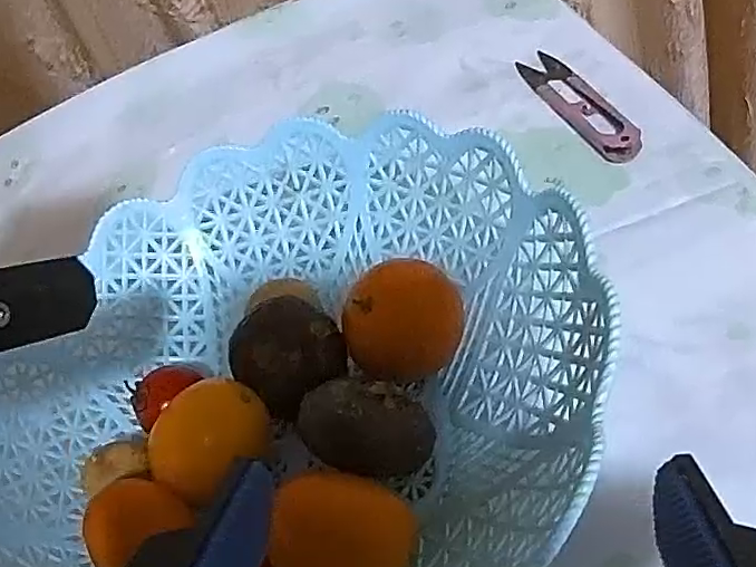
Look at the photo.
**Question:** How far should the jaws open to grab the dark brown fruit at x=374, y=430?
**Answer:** 2.6 cm

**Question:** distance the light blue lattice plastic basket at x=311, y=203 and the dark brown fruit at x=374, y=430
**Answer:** 10.9 cm

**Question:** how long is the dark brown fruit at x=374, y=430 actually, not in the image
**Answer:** 3.9 cm

